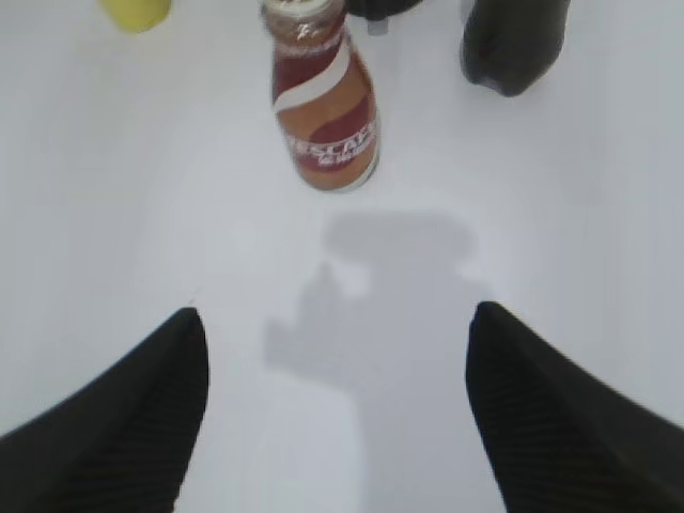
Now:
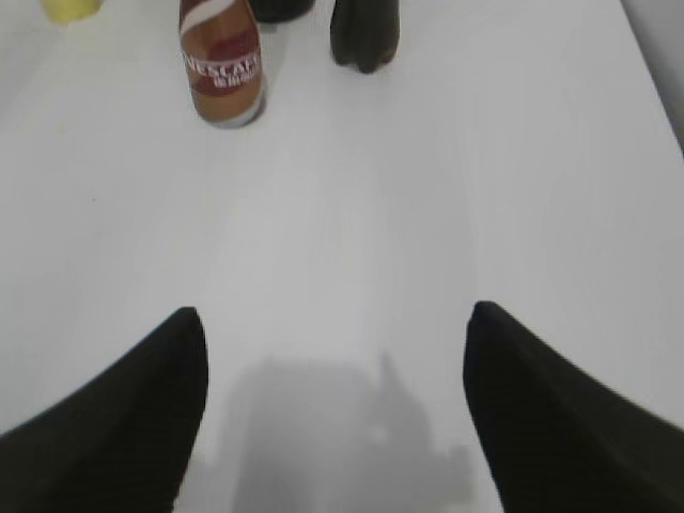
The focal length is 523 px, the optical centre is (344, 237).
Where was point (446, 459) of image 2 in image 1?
out of view
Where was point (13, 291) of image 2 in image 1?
hidden
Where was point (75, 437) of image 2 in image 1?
on the gripper
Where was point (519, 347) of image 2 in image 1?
on the gripper
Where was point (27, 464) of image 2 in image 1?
on the gripper
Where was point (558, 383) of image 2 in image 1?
on the gripper
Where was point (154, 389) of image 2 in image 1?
on the gripper
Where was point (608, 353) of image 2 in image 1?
out of view
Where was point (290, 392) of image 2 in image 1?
out of view
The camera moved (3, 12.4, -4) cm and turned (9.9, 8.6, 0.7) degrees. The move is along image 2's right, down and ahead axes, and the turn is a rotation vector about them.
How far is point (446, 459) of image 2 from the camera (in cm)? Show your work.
Same point in image 1: out of view, so can't triangulate
Estimated depth: about 25.3 cm
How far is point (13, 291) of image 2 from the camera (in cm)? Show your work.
Same point in image 1: hidden, so can't triangulate
Estimated depth: about 29.8 cm
